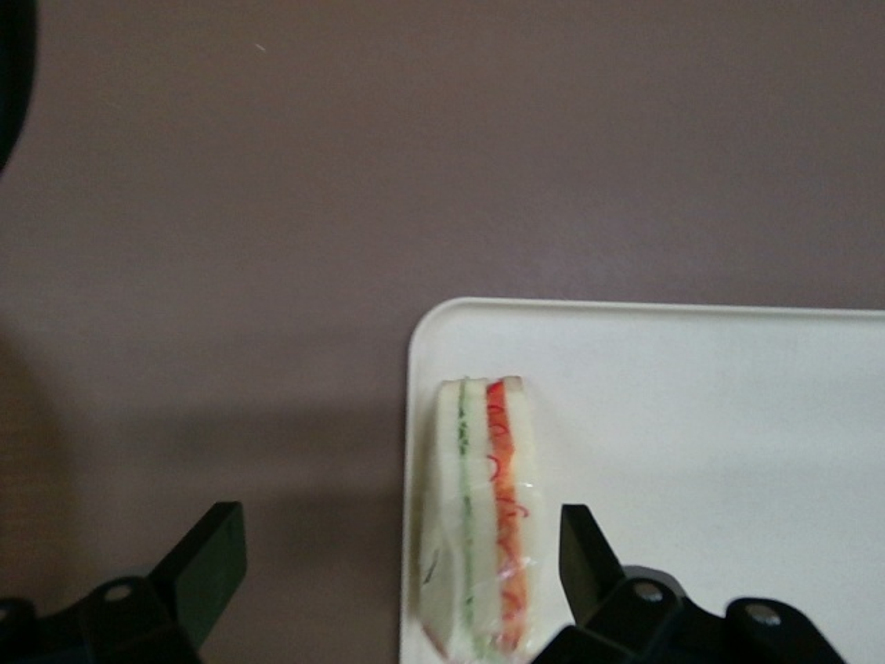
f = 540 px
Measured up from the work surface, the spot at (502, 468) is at 43 millimetres.
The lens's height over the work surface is 318 millimetres.
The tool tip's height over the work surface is 153 millimetres.
